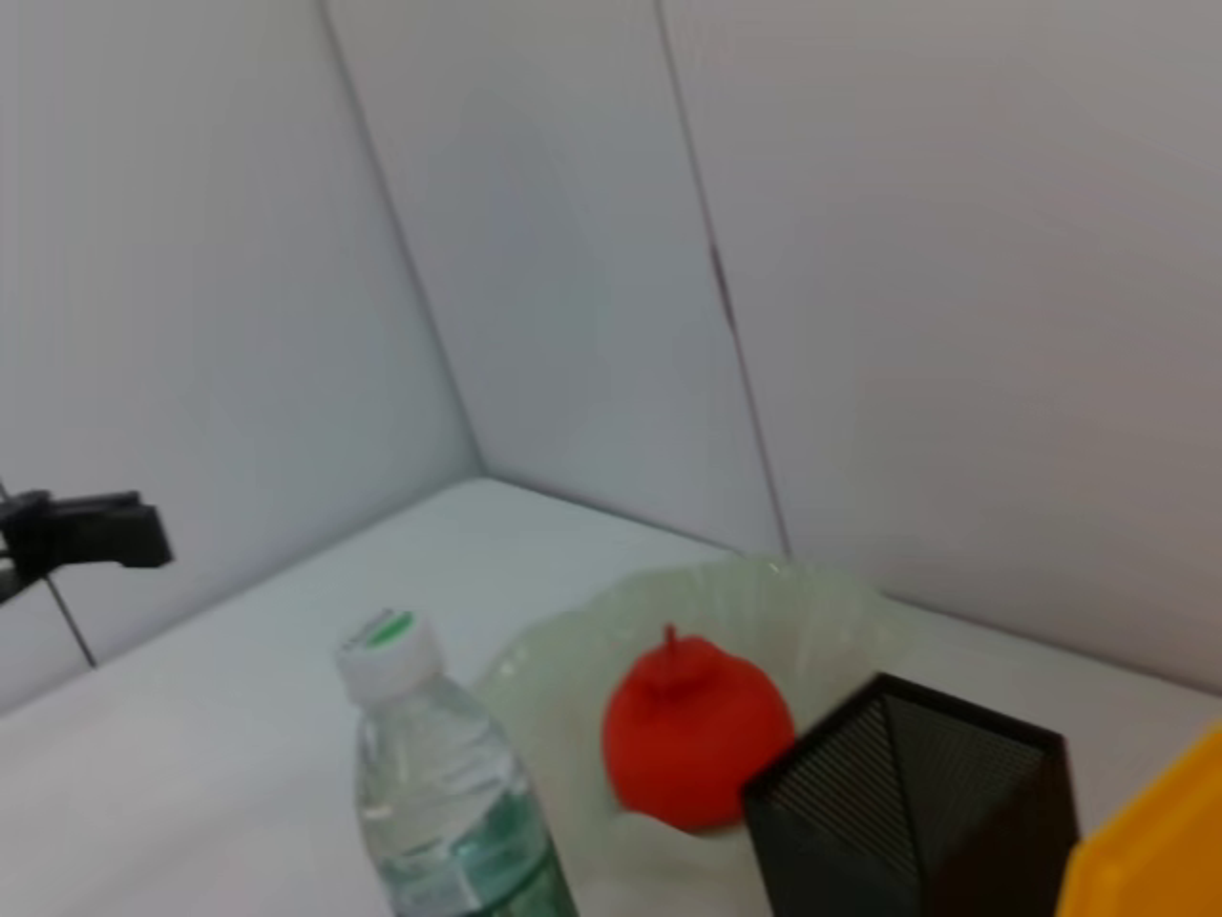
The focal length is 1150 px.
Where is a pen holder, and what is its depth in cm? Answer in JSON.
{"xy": [917, 803], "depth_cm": 40.7}
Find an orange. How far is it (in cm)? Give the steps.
Location: (694, 730)
Edges: (639, 813), (741, 658)
Size in pixels = √((741 - 639)² + (813 - 658)²) = 186 px
Physical size ≈ 8.1 cm
Depth = focal length · physical size / size in pixels = 1150 · 8.1 / 186 = 50.1 cm
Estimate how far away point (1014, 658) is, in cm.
56.3
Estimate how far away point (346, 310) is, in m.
0.927
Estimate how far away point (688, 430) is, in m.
0.728
